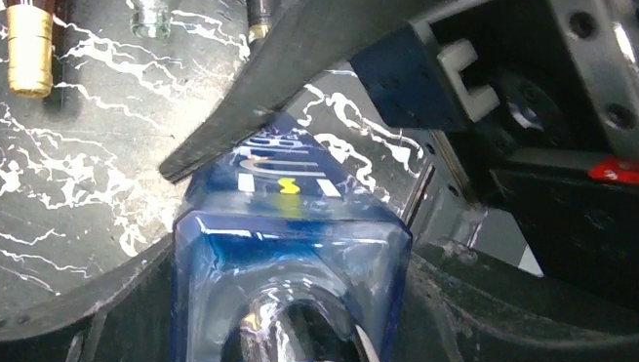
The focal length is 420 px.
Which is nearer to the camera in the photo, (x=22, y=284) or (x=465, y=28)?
(x=465, y=28)

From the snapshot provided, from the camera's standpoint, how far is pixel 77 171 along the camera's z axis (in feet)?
1.103

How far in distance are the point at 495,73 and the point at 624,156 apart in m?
0.038

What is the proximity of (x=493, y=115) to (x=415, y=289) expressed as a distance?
61 millimetres

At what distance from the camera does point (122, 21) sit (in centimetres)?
35.8

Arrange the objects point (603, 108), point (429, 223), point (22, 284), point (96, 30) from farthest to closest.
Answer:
point (429, 223) > point (96, 30) > point (22, 284) > point (603, 108)

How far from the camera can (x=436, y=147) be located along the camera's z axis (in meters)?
0.161

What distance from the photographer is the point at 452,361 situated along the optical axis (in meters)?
0.078

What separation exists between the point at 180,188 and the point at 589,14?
32.3 centimetres

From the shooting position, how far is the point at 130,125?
35.0 centimetres

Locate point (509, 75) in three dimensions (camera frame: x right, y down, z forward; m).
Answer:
(0.049, -0.027, 0.114)

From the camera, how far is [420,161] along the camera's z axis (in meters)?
0.413

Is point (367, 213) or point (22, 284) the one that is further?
point (22, 284)

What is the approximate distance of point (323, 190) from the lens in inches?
4.97

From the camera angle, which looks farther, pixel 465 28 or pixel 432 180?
pixel 432 180

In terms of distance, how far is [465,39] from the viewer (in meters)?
0.116

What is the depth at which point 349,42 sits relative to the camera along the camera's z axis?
94mm

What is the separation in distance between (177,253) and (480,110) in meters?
0.089

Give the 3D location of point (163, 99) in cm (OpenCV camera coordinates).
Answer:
(-13.6, -7.1, 36.0)

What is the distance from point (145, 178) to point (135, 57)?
4.19 inches

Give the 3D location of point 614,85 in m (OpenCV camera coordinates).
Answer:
(0.057, -0.018, 0.086)

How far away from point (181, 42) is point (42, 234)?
20.1 centimetres

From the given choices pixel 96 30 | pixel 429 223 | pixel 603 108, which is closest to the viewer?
pixel 603 108
